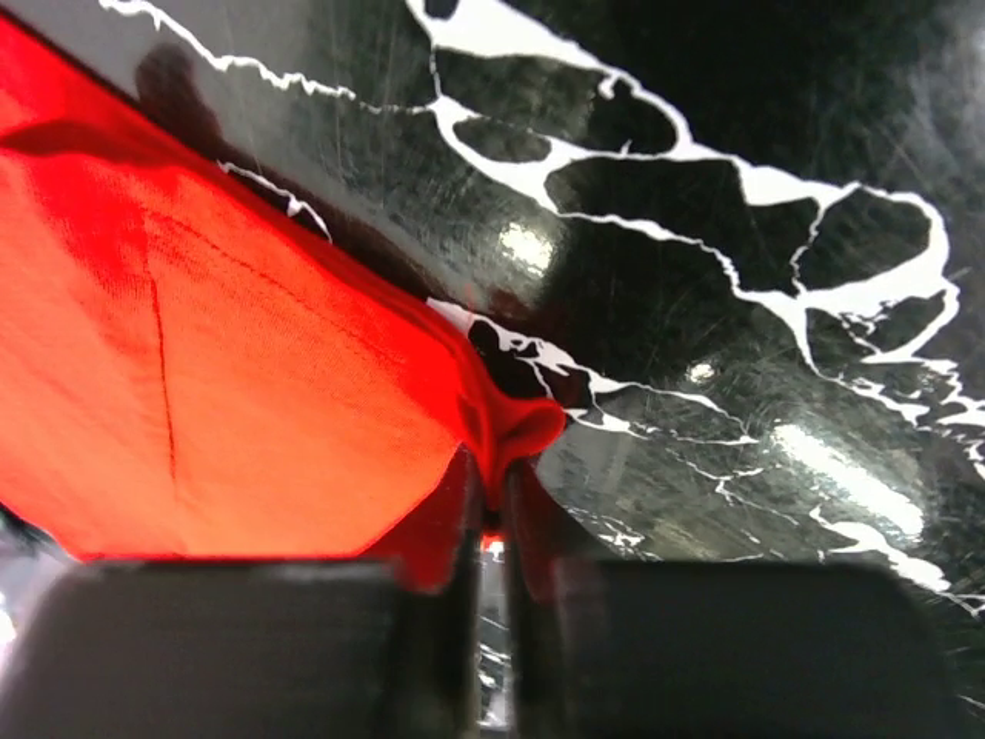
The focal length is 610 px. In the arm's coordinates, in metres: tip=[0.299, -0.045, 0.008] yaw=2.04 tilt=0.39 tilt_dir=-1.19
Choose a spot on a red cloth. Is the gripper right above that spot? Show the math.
Red cloth: at (217, 393)
Going straight down, the gripper lands at: (494, 448)
Error right in the picture ≈ -0.092 m
Error up in the picture ≈ -0.017 m (measured in the arm's xy plane; from this camera angle, the point appears above the landing spot)
Picture right, in the arm's axes = (cos(yaw), sin(yaw)) = (cos(2.04), sin(2.04)) = (-0.452, 0.892)
Picture up, in the arm's axes = (-sin(yaw), cos(yaw)) = (-0.892, -0.452)
Move = error right · picture right + error up · picture up = -0.092 · (-0.452, 0.892) + (-0.017) · (-0.892, -0.452) = (0.057, -0.074) m
Target = tip + move = (0.299, -0.045) + (0.057, -0.074) = (0.356, -0.119) m
Distance to move = √(0.057² + (-0.074)²) = 0.093 m
Lined up (within 0.02 m)? 0.093 ≥ 0.02, so no
